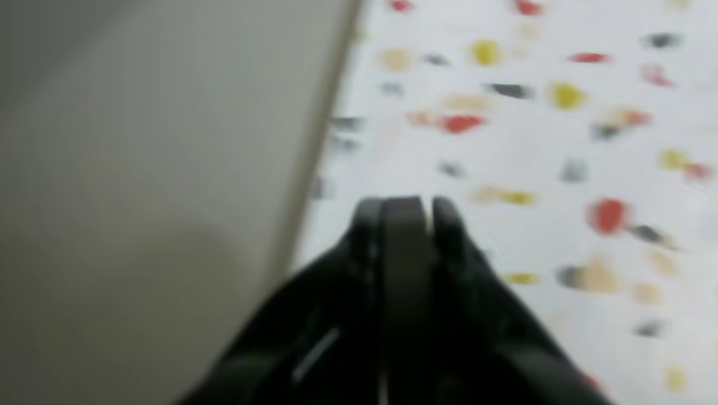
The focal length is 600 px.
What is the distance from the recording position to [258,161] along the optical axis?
0.849 ft

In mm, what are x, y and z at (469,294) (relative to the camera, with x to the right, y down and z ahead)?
(17, 14, 91)

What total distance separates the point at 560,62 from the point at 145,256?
185 millimetres

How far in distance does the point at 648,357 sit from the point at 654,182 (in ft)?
0.207

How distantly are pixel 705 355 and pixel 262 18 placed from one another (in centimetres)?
23.0

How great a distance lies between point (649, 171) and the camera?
212 mm

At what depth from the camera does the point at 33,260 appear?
10.55 inches

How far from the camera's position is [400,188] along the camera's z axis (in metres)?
0.229

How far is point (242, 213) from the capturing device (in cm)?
25.1

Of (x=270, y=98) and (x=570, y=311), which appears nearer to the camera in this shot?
(x=570, y=311)

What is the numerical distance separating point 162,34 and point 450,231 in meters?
0.237

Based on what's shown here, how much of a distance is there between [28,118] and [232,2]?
11.1cm

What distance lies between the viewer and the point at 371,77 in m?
0.249

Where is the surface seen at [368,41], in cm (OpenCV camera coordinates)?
(0.5, -6.5, 25.7)

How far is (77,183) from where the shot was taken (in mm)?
278

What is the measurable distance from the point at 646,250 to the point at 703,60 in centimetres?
7.9

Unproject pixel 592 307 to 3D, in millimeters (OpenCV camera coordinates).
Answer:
(80, 36, 197)

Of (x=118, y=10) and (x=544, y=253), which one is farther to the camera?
(x=118, y=10)

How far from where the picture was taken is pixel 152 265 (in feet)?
0.825

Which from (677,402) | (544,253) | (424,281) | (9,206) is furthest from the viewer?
(9,206)

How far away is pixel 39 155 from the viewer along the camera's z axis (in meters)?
0.290

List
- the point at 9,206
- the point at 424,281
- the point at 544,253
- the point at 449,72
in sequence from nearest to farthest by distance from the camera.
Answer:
the point at 424,281 → the point at 544,253 → the point at 449,72 → the point at 9,206
